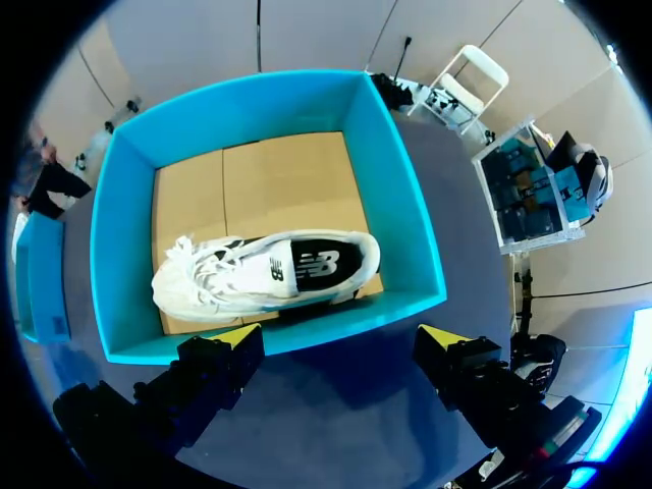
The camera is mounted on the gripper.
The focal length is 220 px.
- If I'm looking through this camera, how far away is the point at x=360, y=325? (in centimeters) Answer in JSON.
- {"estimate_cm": 16.5}
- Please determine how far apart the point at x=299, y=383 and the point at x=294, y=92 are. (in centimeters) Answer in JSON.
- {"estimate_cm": 41.1}
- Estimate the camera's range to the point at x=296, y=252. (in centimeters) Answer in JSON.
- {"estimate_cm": 20.3}
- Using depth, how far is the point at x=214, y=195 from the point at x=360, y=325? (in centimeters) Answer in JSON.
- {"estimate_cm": 28.0}
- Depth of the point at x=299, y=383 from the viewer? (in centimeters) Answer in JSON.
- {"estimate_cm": 26.8}
